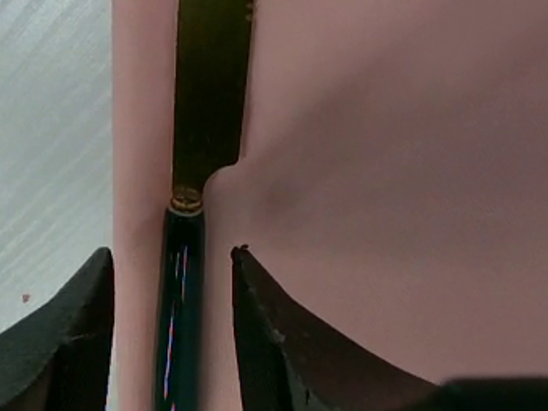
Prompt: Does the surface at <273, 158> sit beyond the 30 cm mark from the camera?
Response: No

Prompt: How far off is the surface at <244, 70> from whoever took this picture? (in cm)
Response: Roughly 14.1 cm

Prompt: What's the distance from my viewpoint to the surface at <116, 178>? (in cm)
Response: Roughly 16.1 cm

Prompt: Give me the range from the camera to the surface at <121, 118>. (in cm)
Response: Roughly 15.2 cm

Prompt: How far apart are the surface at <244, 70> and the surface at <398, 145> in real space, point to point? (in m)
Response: Roughly 0.039 m

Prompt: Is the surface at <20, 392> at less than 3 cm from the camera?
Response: No

